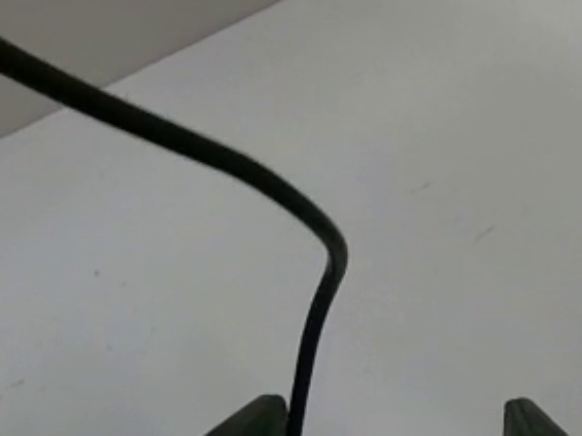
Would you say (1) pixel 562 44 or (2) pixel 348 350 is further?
(1) pixel 562 44

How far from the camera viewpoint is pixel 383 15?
0.727 metres

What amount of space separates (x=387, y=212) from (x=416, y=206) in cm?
2.0

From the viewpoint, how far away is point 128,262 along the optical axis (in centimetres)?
57.8

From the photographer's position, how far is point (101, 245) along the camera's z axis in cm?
59.8

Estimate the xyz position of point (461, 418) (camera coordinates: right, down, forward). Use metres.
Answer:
(0.090, 0.106, 0.415)

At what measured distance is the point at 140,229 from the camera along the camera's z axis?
600 mm

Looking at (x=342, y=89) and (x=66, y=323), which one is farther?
(x=342, y=89)

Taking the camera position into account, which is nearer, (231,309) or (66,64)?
(231,309)

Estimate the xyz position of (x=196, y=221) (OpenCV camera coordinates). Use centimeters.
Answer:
(-6.5, 0.3, 59.1)

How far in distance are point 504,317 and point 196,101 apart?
34.8cm

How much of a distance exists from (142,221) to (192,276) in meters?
0.077

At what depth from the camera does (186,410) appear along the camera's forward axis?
472 millimetres

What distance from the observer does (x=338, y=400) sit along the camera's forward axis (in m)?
0.447

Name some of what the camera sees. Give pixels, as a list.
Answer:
- cable (305, 360)

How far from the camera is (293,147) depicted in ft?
2.045

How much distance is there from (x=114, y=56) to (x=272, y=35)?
0.136 m

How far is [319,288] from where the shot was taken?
498mm
